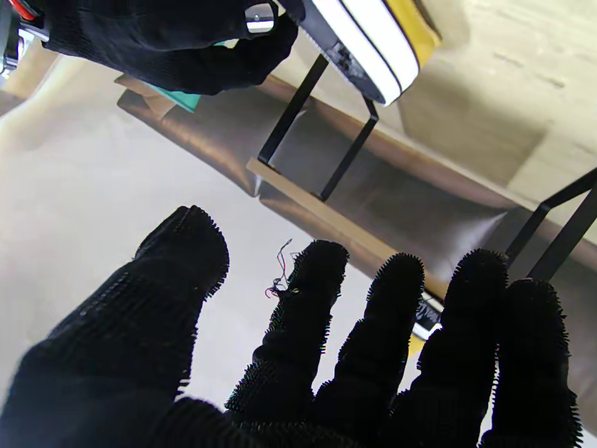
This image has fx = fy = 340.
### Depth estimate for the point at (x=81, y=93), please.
Somewhere near 81.0 centimeters.

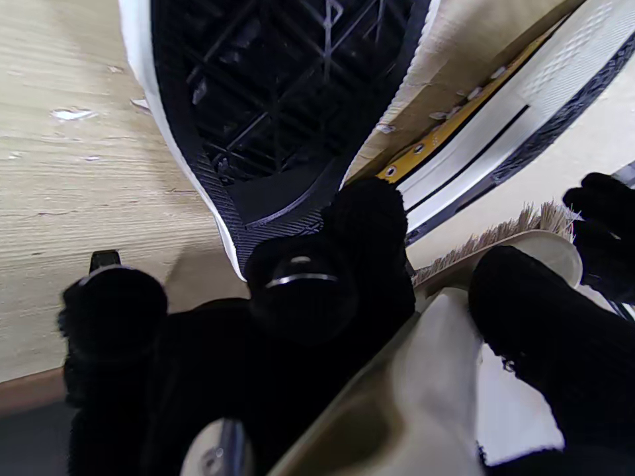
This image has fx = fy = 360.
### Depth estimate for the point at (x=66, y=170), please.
Somewhere near 15.7 centimeters.

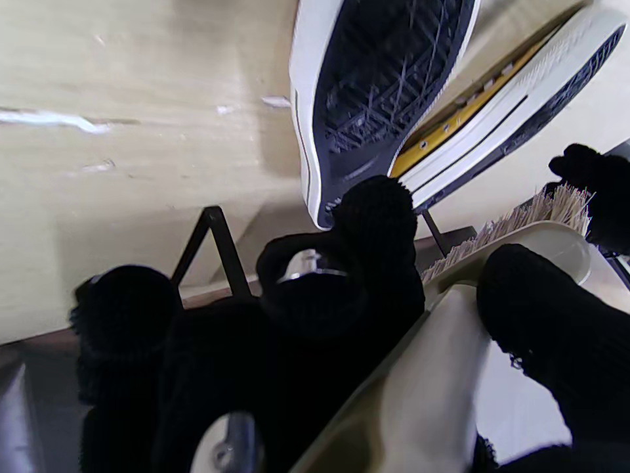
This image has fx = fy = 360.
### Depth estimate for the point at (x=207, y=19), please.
Somewhere near 16.2 centimeters.

